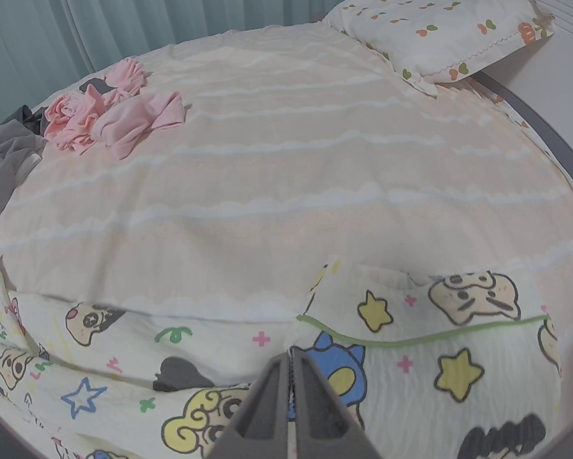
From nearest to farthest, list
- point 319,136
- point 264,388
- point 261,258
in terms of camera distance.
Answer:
point 264,388
point 261,258
point 319,136

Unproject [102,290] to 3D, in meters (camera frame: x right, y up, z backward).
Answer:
(-0.133, -0.042, -0.124)

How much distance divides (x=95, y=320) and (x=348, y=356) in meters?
0.142

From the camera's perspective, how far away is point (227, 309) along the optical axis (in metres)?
0.118

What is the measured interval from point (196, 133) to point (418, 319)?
0.855 feet

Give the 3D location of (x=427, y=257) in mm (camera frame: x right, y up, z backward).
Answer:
(96, -18, -132)

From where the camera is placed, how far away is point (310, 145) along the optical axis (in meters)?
0.200

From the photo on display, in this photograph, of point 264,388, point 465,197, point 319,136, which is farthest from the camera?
point 319,136

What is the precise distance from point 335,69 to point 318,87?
89 mm

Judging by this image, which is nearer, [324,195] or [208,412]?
[208,412]

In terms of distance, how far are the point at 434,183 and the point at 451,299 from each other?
11.4cm

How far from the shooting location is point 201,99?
277 millimetres

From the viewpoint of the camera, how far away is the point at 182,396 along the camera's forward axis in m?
0.074

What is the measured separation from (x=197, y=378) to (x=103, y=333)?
0.212ft

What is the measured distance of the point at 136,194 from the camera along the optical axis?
6.90 inches

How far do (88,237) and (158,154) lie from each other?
11.0 cm

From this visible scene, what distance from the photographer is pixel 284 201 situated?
6.36 inches

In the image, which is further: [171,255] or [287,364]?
[171,255]

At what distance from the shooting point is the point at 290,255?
136 millimetres

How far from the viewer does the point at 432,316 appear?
0.093 m

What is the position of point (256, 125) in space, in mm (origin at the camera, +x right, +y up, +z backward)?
(-33, 113, -225)

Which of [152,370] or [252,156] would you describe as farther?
[252,156]

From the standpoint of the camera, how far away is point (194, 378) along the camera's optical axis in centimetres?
8.5
